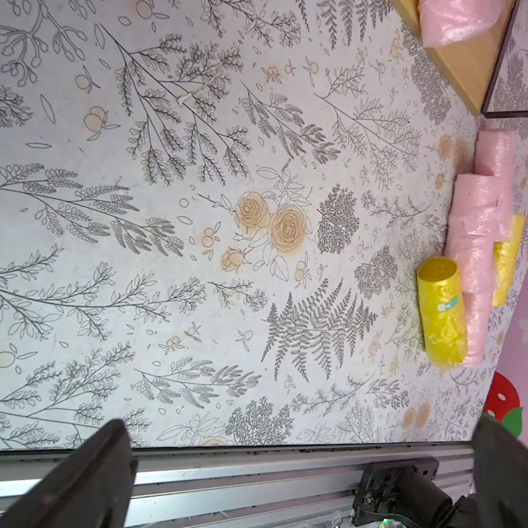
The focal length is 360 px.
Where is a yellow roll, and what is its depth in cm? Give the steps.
Pixel: (442, 310)
Endpoints: (435, 257), (448, 367)
Apparent size = √((448 − 435)² + (367 − 257)²) = 111 px
Physical size ≈ 13.5 cm
Distance = focal length × physical size / apparent size = 360 × 13.5 / 111 = 43.8 cm
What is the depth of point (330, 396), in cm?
38.4
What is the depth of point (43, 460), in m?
0.219
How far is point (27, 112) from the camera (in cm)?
18.7
